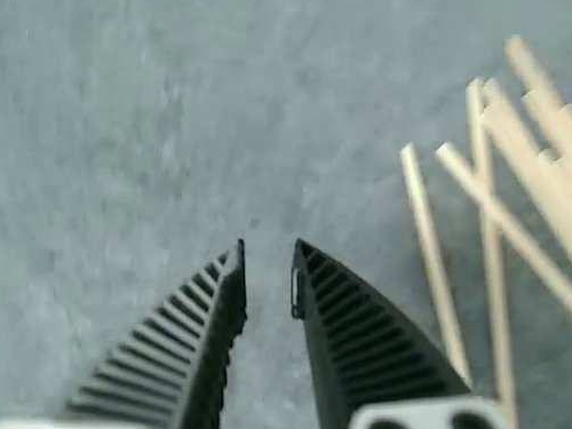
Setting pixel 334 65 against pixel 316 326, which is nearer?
pixel 316 326

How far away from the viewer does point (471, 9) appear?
27.5cm

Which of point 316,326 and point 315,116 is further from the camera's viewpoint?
point 315,116

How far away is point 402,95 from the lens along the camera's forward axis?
0.871 feet

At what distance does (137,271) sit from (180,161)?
0.192 feet

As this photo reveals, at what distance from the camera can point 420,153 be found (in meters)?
0.258

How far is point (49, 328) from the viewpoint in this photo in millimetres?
249

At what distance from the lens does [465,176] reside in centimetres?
25.4

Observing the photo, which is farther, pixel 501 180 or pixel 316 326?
pixel 501 180

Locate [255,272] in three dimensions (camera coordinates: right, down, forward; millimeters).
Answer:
(-14, 28, 249)

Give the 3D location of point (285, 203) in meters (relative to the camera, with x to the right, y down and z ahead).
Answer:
(0.000, -0.006, 0.256)

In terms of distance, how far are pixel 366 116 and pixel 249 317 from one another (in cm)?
11.7

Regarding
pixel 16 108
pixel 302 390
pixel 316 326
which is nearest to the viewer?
pixel 316 326

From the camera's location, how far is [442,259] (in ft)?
0.805

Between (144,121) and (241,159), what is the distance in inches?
2.21

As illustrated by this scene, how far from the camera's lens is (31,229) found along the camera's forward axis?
0.262m

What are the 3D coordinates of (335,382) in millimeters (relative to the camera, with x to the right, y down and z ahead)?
(8, 28, 87)

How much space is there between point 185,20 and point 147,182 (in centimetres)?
9.5

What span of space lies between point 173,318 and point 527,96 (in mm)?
231

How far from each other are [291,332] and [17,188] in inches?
6.17

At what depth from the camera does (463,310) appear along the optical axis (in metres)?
0.239

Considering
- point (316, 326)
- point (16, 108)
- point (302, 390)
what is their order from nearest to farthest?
point (316, 326) < point (302, 390) < point (16, 108)

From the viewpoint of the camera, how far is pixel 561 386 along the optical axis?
0.752ft
